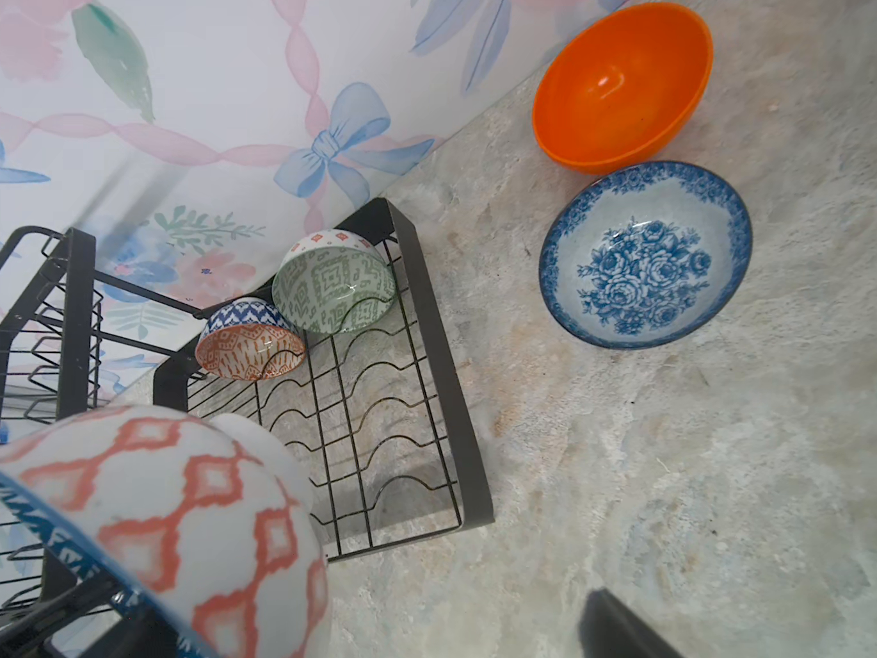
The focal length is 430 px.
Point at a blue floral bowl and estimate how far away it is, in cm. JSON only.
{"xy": [648, 248], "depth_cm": 31.4}
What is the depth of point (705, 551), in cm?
27.1
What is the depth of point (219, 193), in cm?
48.4
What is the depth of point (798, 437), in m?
0.256
